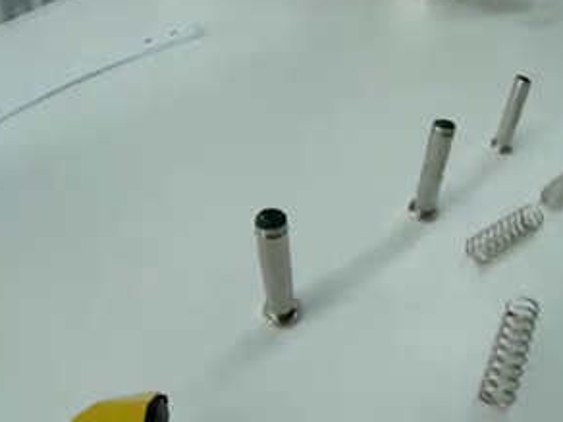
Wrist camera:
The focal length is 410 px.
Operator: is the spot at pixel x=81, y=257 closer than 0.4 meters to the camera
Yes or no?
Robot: Yes
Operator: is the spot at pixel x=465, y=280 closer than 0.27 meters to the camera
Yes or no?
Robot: Yes
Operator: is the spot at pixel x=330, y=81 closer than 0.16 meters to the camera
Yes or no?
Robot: No
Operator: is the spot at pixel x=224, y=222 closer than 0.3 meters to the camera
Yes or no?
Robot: Yes
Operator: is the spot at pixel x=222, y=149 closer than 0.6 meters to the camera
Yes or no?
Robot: Yes
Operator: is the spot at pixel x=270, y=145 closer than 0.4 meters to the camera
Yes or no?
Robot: Yes
